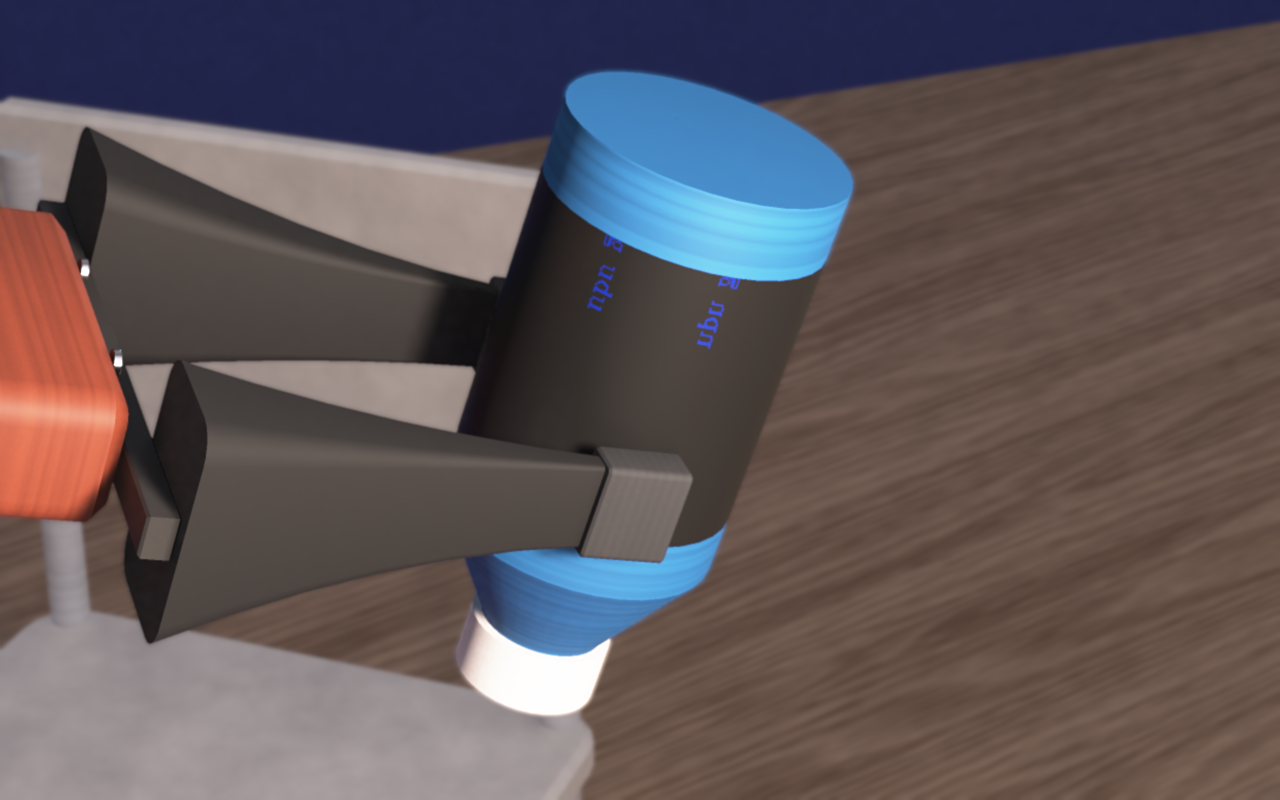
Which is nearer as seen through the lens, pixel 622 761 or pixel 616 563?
pixel 616 563

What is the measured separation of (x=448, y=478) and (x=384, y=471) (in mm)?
15

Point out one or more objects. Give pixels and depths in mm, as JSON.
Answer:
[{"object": "bottle", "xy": [640, 346], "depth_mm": 492}]

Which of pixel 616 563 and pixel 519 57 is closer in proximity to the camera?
pixel 616 563

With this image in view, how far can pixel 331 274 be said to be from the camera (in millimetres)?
528

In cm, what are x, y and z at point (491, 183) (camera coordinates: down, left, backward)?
(-13.4, 9.2, -163.9)

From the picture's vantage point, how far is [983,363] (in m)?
3.38

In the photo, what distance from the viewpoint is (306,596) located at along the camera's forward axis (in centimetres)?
284.7

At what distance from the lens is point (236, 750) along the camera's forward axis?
1.76m

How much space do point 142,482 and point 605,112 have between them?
0.381 ft

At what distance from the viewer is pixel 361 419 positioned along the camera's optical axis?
0.47 metres

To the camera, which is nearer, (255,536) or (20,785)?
(255,536)

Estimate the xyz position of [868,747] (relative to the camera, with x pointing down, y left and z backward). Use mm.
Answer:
(340, -223, -2590)

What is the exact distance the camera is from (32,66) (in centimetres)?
371.0

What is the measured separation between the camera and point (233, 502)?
1.444 ft

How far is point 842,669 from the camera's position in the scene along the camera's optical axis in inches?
107.02

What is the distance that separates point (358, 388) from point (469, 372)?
8.4 centimetres

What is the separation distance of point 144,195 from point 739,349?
0.12 m
